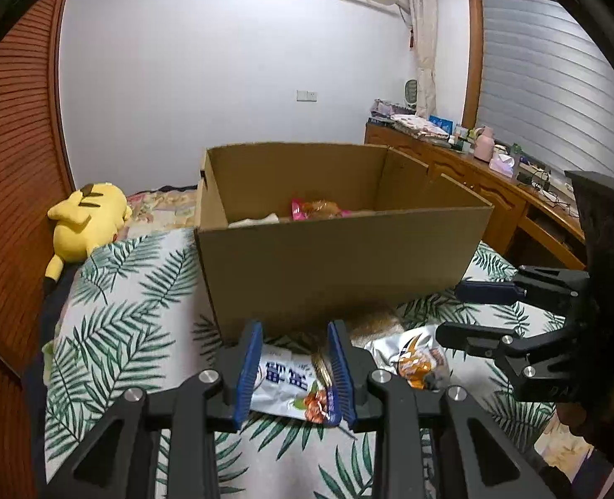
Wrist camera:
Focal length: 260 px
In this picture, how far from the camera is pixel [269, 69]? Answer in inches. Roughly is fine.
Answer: 61 inches.
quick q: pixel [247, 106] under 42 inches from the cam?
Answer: No.
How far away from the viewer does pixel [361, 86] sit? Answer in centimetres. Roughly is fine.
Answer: About 187 centimetres from the camera.
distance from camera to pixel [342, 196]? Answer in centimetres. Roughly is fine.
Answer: It's roughly 44 centimetres from the lens.
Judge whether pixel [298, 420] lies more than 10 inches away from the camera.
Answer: No.
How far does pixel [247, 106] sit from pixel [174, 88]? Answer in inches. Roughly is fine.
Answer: I'd say 23 inches.
